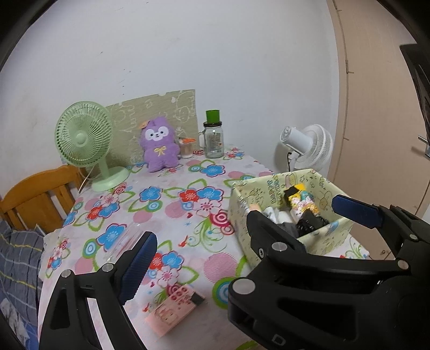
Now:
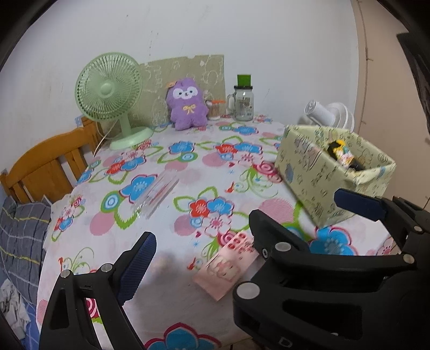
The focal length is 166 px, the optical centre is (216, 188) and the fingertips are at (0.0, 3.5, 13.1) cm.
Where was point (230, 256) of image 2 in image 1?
[172, 306]
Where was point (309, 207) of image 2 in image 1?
[252, 263]
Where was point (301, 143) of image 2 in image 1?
[240, 206]
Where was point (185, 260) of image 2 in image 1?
[142, 304]
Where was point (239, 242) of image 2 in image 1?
[181, 295]
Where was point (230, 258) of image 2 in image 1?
[172, 307]
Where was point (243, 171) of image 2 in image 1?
[199, 223]
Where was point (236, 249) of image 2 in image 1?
[177, 300]
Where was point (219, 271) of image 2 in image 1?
[163, 316]
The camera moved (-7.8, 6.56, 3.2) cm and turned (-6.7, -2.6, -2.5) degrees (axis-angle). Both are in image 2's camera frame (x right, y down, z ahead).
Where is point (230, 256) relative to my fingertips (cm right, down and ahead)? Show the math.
Match in image 1: (172, 306)
Lens distortion: too large to triangulate
Depth by eye ≈ 17.7 cm
Right of the camera ≈ 1.6 cm
Down from the camera ≈ 7.8 cm
Offset = (right, down, depth) − fingertips = (1.6, 7.8, 17.7) − (0.0, 3.5, 13.1) = (1.6, 4.3, 4.6) cm
If I closed now, would that point be between the fingertips? no
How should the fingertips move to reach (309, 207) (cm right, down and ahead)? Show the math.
Match in image 1: (252, 263)
Lens distortion: too large to triangulate
Depth by eye ≈ 22.0 cm
Right of the camera ≈ 13.9 cm
Down from the camera ≈ 2.9 cm
Offset = (right, down, depth) − fingertips = (13.9, 2.9, 22.0) − (0.0, 3.5, 13.1) = (13.9, -0.6, 8.9) cm
If I closed now, would that point be between the fingertips? no
